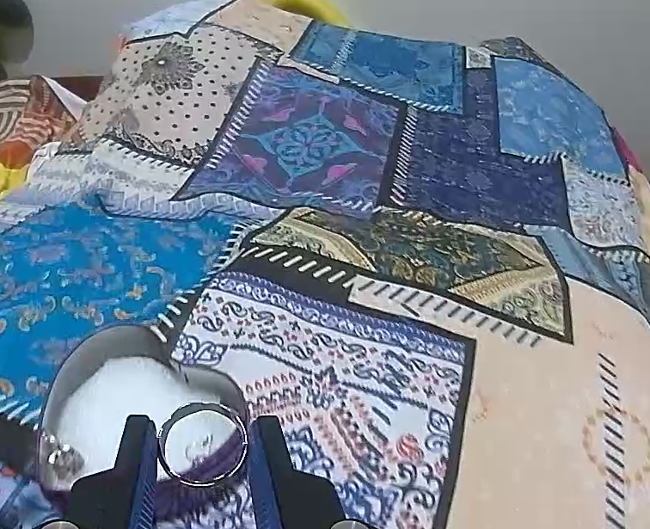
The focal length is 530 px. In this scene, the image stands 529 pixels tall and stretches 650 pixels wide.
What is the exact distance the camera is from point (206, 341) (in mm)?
300

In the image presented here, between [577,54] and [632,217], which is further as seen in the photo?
[577,54]

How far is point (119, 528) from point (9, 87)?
119.6 centimetres

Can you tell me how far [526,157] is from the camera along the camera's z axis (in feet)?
2.086

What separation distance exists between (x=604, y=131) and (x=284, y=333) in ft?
2.056

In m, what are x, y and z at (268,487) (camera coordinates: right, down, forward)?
(-0.009, 0.042, 0.093)

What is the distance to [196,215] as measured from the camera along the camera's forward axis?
469 mm

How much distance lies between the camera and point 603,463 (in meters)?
0.265

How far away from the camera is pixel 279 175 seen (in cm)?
56.0

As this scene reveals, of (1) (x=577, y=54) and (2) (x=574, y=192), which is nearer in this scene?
(2) (x=574, y=192)

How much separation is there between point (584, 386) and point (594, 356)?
0.033 meters

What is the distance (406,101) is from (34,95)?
2.510 ft

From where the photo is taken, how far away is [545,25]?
1292mm

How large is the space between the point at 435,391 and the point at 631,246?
36.3 centimetres

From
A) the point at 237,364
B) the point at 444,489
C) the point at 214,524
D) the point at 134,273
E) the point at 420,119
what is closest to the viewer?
the point at 214,524

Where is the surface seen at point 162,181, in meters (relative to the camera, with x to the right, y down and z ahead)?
(-0.169, -0.090, 0.540)

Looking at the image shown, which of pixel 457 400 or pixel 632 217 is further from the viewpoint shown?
pixel 632 217

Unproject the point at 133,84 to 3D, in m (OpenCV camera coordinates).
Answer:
(-0.241, -0.242, 0.643)

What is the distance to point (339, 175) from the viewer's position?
21.73 inches

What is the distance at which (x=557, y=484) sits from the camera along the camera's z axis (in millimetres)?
253

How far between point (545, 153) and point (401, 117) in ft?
0.636

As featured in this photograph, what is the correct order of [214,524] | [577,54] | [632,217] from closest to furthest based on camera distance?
[214,524] → [632,217] → [577,54]

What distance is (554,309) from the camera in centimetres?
36.2
